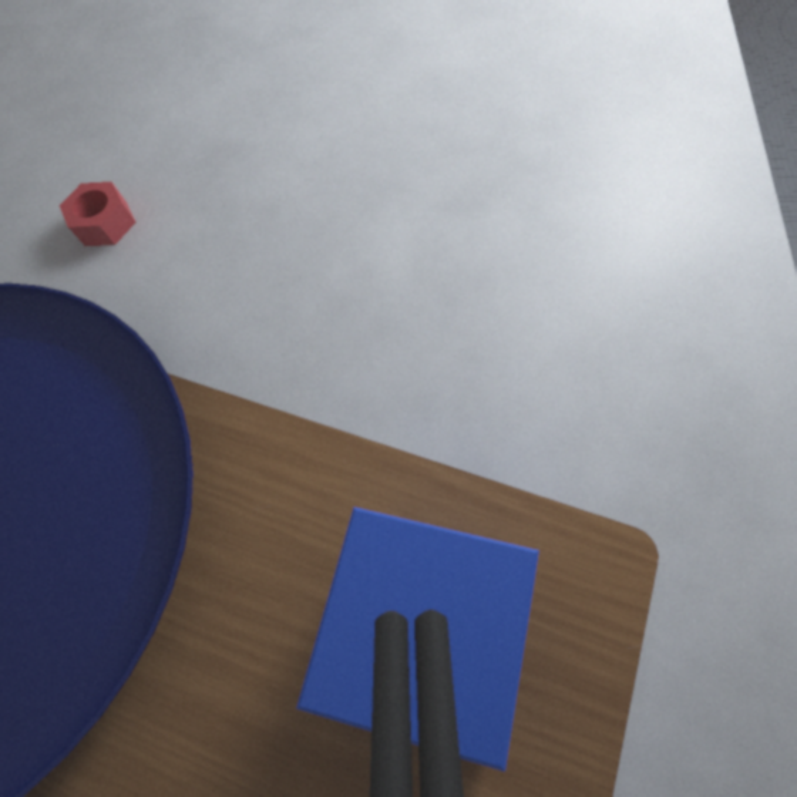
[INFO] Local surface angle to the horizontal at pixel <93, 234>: 90°
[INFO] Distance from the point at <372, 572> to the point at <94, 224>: 26 cm
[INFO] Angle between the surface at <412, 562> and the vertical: 90°
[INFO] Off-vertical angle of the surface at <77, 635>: 90°
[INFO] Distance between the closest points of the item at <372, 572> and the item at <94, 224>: 23 cm
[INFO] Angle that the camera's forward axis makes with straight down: 24°
